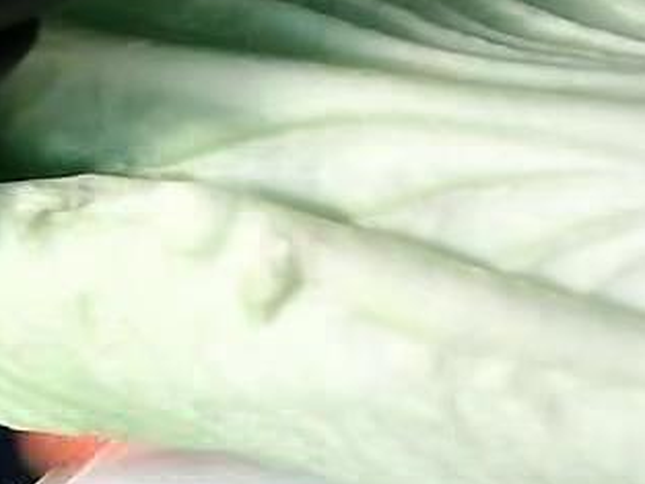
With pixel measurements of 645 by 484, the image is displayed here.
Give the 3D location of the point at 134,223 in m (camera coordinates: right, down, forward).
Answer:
(-0.025, -0.003, 0.086)

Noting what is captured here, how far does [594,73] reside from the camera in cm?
9.6

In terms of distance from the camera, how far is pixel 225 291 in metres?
0.087

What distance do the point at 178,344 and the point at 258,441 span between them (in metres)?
0.021

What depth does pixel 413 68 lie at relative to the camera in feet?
0.316

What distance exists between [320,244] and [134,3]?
47mm

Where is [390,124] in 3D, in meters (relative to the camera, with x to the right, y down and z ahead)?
(0.010, -0.017, 0.093)

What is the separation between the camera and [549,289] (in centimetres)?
9.3

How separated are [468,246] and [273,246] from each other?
0.028 metres

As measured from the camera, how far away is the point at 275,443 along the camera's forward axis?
0.101 meters

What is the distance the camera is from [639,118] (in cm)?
9.3

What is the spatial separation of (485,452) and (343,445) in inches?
0.83

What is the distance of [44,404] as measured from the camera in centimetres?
9.9

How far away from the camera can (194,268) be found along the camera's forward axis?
0.087 m

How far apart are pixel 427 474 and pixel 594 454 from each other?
0.025 m

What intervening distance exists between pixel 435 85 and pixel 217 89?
0.032 m

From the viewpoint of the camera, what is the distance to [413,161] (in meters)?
0.093

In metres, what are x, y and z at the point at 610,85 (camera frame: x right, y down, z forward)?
(0.042, -0.023, 0.095)
